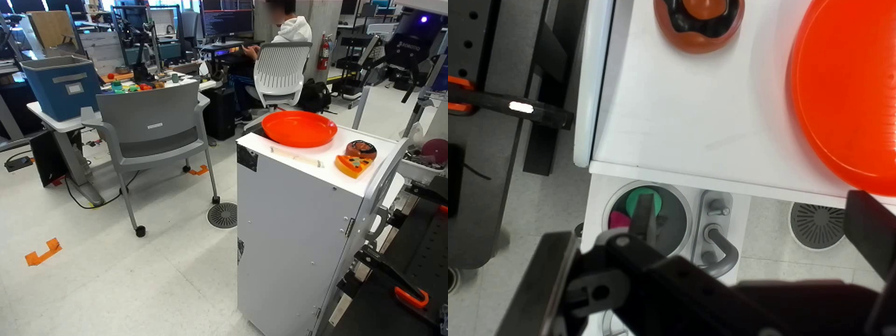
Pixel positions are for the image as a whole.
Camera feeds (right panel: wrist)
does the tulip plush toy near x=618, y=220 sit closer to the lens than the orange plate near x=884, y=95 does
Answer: no
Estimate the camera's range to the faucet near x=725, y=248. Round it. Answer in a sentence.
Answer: I'd estimate 55 centimeters.
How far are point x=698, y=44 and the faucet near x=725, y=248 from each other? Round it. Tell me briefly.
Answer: Somewhere around 40 centimeters.
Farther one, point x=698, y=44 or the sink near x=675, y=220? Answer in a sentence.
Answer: It would be the sink near x=675, y=220.
